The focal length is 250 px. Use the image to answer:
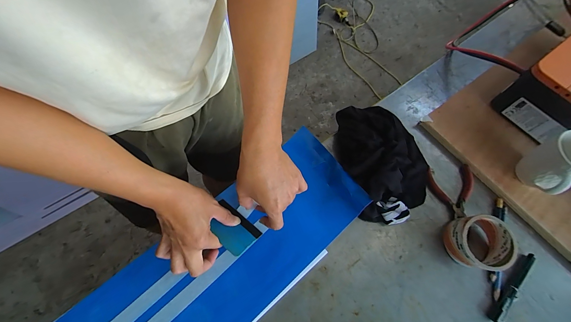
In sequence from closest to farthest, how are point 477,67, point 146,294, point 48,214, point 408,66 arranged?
1. point 146,294
2. point 477,67
3. point 48,214
4. point 408,66

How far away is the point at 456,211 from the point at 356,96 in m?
1.135

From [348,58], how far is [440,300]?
1.507m

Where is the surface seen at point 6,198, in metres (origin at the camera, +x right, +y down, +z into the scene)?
(-1.123, 0.153, 1.027)

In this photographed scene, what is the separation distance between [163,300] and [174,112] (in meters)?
0.300

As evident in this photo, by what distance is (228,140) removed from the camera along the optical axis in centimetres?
59.6

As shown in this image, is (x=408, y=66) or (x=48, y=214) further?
(x=408, y=66)

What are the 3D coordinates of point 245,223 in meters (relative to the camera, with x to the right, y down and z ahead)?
(-0.071, 0.111, 0.450)

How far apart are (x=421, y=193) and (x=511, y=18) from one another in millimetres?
652

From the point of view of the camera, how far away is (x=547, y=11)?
726 millimetres

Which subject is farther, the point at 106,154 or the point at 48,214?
the point at 48,214

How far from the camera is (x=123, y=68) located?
0.884 feet

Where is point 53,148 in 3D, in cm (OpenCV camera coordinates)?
(-23.3, -1.3, 25.6)

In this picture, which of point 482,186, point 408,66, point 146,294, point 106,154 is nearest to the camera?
point 106,154

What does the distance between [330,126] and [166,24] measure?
122.7cm

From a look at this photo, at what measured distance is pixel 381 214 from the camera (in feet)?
1.504

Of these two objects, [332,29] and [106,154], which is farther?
[332,29]

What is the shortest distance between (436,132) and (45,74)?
606 mm

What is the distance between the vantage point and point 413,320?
40.2 centimetres

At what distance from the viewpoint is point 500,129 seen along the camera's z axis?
53.8 cm

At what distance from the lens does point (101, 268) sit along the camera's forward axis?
1100 mm

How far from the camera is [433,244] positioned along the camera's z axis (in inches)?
17.97

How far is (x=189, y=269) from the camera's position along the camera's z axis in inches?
15.23
